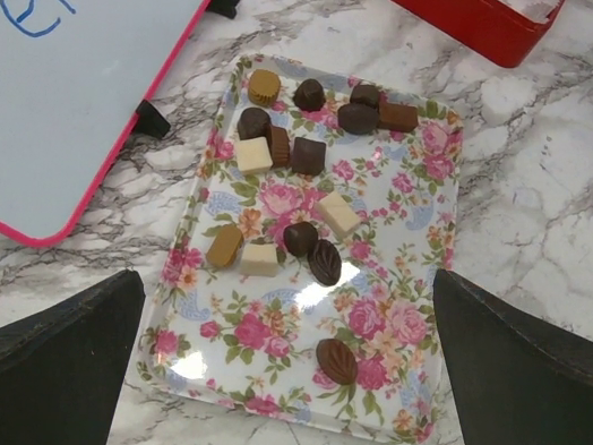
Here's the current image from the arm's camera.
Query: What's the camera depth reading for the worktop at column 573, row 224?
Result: 440 mm
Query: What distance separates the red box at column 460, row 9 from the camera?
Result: 476 mm
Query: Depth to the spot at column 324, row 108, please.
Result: 444 mm
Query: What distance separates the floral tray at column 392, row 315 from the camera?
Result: 380 mm
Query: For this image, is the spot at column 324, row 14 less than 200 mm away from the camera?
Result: no
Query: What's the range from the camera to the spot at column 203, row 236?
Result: 382 mm
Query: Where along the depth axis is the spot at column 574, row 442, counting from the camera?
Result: 71 mm
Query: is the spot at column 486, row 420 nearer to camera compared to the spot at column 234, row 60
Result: yes
